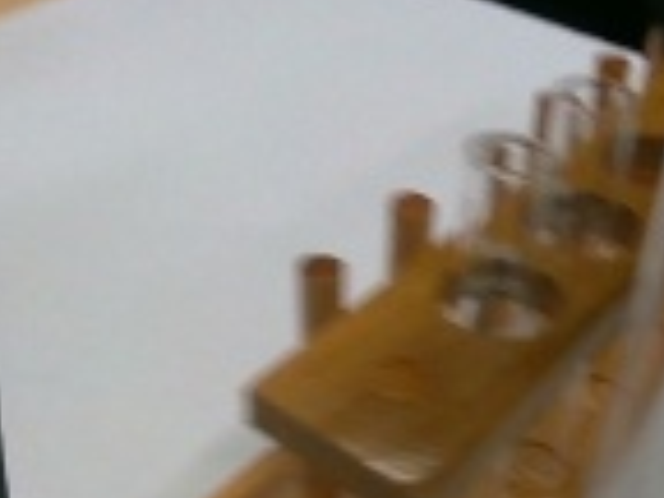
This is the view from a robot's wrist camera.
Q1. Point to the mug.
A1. Not visible.

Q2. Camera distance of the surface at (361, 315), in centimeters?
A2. 17.3

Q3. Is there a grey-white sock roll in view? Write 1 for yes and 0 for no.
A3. 0

